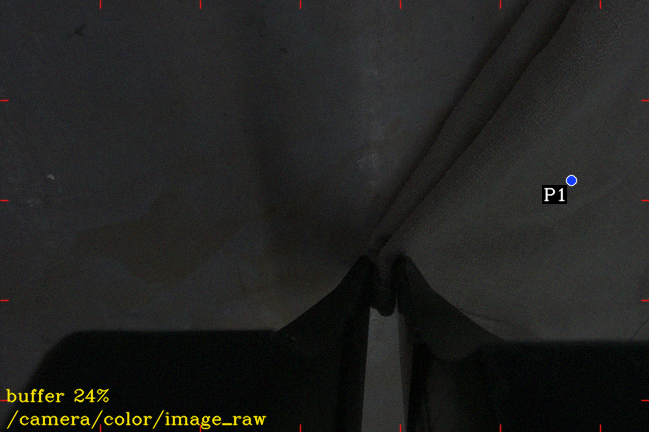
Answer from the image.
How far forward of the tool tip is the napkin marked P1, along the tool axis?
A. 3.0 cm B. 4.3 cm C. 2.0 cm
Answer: B
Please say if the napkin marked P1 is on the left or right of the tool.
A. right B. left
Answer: A
